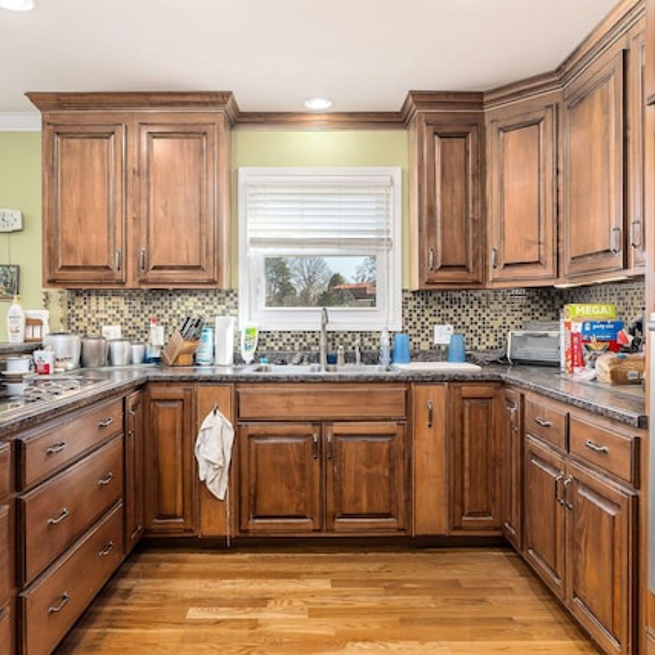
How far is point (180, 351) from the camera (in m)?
3.178
